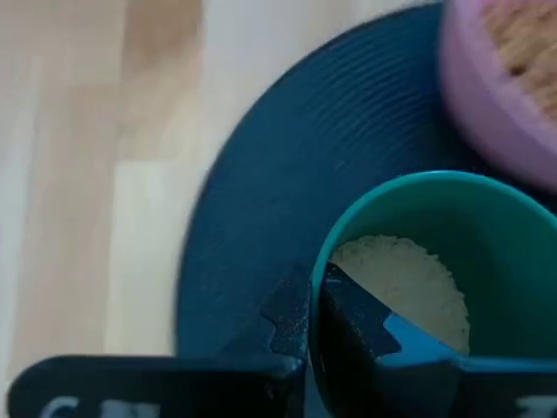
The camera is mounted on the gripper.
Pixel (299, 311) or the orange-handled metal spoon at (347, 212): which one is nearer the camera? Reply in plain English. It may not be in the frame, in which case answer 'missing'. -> missing
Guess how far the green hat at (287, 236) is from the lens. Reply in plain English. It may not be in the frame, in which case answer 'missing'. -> missing
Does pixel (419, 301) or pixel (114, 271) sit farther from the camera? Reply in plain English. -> Seen from the camera, of pixel (419, 301) and pixel (114, 271) the further one is pixel (114, 271).
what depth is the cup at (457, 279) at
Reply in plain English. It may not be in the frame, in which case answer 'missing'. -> The cup at (457, 279) is at a depth of 15.0 cm.
